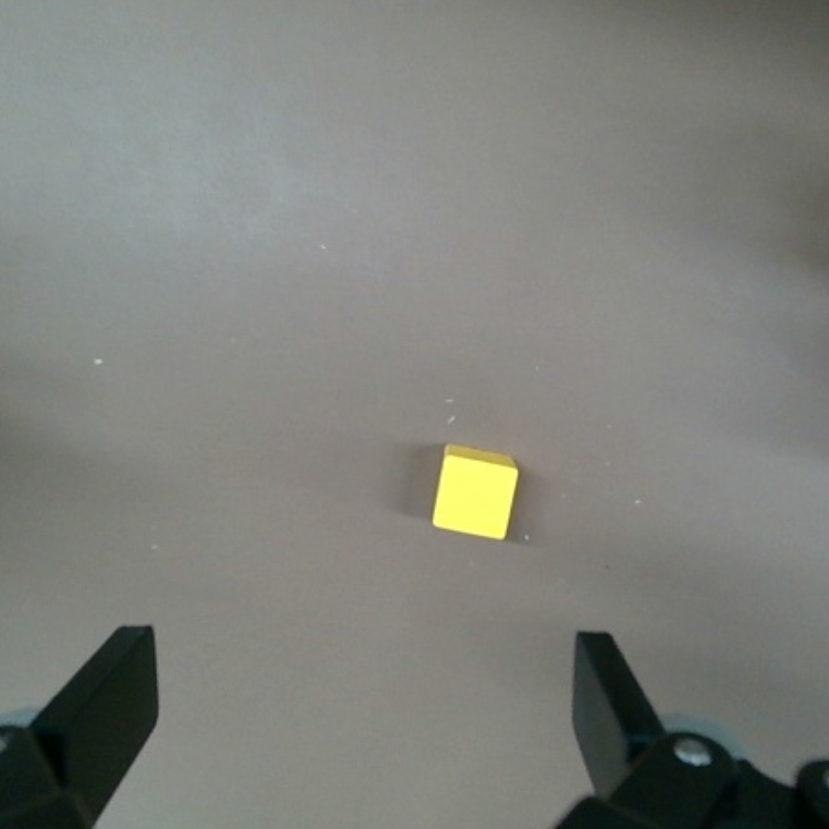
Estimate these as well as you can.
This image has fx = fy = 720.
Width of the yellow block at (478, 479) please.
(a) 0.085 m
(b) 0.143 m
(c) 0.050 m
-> (c) 0.050 m
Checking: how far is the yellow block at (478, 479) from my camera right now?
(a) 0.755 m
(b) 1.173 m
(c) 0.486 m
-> (c) 0.486 m
